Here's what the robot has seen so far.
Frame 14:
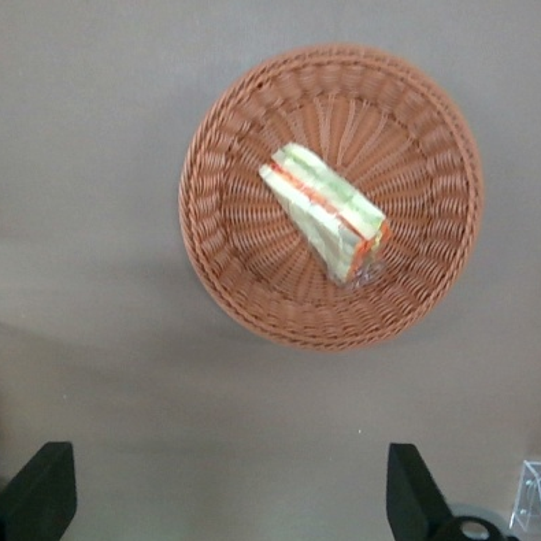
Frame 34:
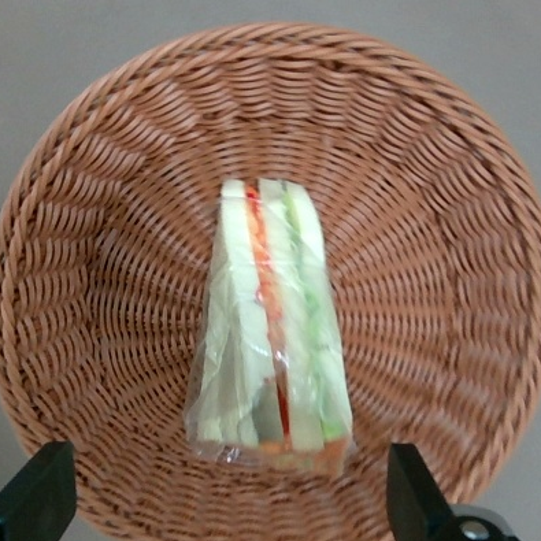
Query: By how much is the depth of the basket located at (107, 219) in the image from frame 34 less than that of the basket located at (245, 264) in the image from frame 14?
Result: 26.4 cm.
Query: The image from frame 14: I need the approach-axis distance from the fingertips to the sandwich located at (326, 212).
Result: 31.6 cm.
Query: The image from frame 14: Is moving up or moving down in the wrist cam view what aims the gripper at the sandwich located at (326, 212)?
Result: Up.
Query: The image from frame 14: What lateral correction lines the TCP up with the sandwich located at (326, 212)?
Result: 5.9 cm right.
